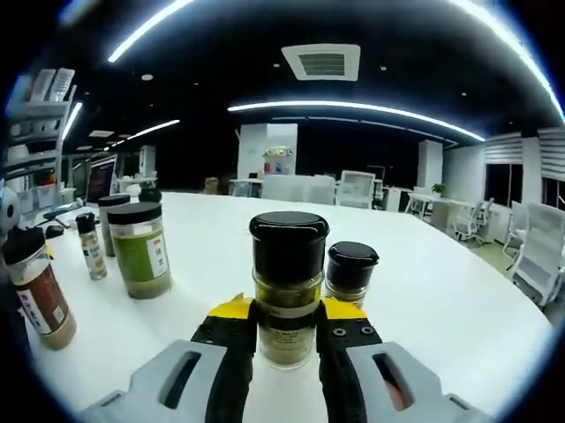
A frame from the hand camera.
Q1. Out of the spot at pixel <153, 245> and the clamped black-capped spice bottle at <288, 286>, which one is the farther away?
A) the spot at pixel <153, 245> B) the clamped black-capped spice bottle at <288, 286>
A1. A) the spot at pixel <153, 245>

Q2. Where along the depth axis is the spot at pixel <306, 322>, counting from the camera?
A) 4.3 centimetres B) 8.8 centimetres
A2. B) 8.8 centimetres

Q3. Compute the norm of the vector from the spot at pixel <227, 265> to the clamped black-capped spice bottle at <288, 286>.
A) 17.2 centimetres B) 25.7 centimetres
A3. B) 25.7 centimetres

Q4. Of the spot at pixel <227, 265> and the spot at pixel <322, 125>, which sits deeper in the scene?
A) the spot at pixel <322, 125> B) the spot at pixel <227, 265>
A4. A) the spot at pixel <322, 125>

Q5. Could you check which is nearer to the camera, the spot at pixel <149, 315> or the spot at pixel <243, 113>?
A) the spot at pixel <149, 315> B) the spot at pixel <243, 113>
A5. A) the spot at pixel <149, 315>

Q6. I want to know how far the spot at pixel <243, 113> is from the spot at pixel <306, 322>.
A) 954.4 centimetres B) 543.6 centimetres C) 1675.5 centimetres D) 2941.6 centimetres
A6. B) 543.6 centimetres

